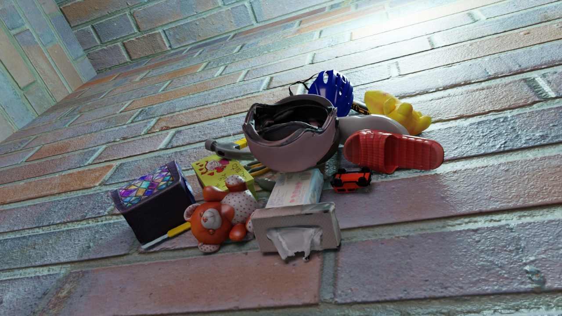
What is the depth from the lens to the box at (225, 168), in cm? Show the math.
Edges: (193, 168), (253, 180)
Actual size parallel to the image plane ≈ 17.2 cm
Apparent size = √((253 - 193)² + (180 - 168)²) = 61 px
Focal length ≈ 400 px
Distance from the camera = focal length · actual size / apparent size = 400 · 17.2 / 61 = 112.8 cm
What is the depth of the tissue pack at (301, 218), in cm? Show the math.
Edges: (254, 233), (339, 224)
Actual size parallel to the image plane ≈ 17.8 cm
Apparent size = √((339 - 254)² + (233 - 224)²) = 85 px
Distance from the camera = focal length · actual size / apparent size = 400 · 17.8 / 85 = 83.8 cm
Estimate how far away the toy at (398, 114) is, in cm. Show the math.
Edges: (364, 93), (427, 128)
Actual size parallel to the image plane ≈ 20.2 cm
Apparent size = √((427 - 364)² + (128 - 93)²) = 72 px
Distance from the camera = focal length · actual size / apparent size = 400 · 20.2 / 72 = 112.2 cm
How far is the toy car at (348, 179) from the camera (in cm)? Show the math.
Edges: (330, 182), (371, 179)
Actual size parallel to the image plane ≈ 9.9 cm
Apparent size = √((371 - 330)² + (182 - 179)²) = 41 px
Distance from the camera = focal length · actual size / apparent size = 400 · 9.9 / 41 = 96.6 cm
